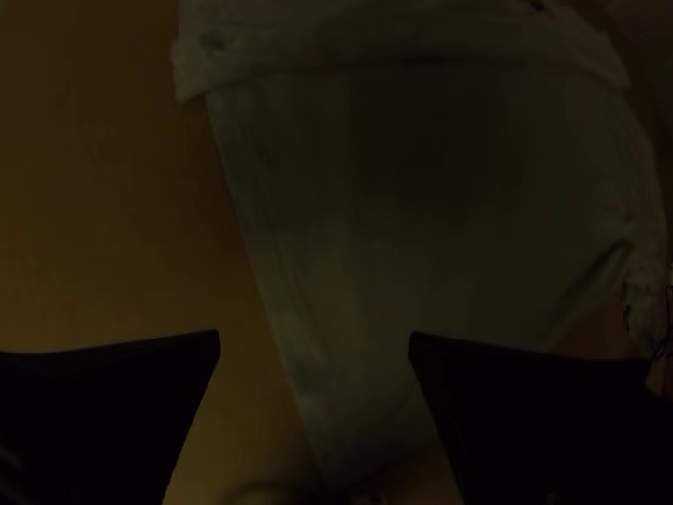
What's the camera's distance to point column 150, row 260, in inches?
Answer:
around 6.9 in
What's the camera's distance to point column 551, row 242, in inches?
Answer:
around 9.4 in
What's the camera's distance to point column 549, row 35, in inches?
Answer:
around 10.8 in
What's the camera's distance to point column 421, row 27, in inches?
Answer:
around 9.2 in
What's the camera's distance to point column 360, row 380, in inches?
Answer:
around 7.7 in
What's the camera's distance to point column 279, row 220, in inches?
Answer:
around 7.7 in
